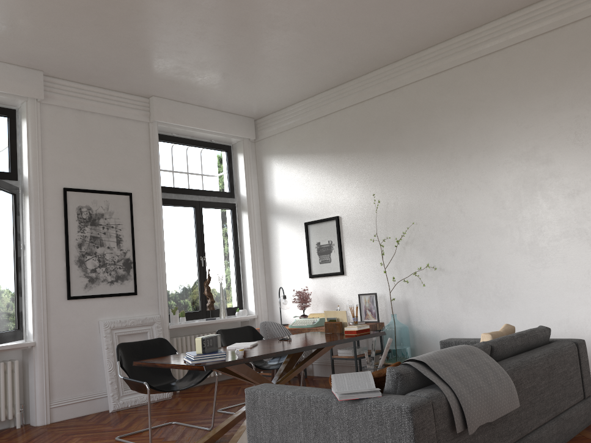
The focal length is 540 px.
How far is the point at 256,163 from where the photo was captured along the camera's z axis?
8718 mm

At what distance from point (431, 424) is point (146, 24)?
4.62m

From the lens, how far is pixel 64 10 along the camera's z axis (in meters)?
5.08

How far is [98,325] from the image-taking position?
6.45 metres

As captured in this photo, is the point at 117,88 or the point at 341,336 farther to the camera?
the point at 117,88

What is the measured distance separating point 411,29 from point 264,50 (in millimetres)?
1661

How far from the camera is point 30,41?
18.4 ft

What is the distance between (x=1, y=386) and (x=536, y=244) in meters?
5.83

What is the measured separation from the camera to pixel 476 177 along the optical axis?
612 cm

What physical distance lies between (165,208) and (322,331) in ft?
9.48

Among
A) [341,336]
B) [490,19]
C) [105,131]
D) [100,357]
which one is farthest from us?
[105,131]

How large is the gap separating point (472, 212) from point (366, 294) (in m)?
1.68

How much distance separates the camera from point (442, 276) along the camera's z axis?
6368 mm

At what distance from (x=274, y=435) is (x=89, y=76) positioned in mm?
5092

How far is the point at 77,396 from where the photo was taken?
616 centimetres

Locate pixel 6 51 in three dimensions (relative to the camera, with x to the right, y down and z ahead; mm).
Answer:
(-3072, -1805, 5765)

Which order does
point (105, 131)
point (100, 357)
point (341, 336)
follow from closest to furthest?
point (341, 336) → point (100, 357) → point (105, 131)

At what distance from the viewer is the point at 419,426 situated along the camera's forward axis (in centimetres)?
259

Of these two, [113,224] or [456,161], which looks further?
[113,224]

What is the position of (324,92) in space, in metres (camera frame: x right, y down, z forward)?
(0.42, -1.83, 7.71)

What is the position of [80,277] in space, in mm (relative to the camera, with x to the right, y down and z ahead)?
(-2538, 658, 6380)

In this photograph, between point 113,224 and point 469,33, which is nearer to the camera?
point 469,33

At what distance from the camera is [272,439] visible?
10.5 ft
